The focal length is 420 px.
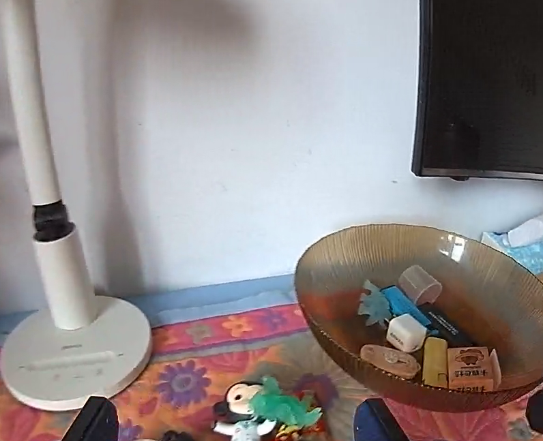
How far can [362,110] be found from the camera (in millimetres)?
476

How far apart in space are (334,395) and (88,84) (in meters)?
0.38

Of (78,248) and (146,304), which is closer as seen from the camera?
(78,248)

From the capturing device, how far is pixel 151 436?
280 millimetres

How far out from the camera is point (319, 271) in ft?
1.40

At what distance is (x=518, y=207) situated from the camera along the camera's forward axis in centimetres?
60.1

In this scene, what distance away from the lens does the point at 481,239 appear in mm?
603

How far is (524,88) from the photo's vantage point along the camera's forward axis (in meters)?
0.40

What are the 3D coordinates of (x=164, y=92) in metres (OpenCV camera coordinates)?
(-0.106, -0.135, 0.409)

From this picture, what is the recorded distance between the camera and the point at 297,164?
481mm

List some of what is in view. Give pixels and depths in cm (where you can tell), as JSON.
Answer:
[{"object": "white lamp", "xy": [46, 166], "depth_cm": 32.2}, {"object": "orange carton", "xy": [475, 371], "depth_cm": 31.4}, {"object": "white cube", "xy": [406, 330], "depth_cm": 37.4}, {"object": "amber glass bowl", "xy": [340, 275]}, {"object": "yellow bar", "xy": [436, 360], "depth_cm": 34.9}]

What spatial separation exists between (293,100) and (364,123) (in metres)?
0.09

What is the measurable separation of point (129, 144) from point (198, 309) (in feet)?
0.62

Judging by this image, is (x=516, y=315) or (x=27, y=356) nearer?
(x=27, y=356)

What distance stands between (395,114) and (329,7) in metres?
0.15

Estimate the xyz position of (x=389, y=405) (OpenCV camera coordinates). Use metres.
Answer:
(0.103, 0.151, 0.319)

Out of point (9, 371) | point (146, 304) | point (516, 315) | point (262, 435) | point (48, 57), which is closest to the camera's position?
point (262, 435)

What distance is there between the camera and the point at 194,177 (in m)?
0.45
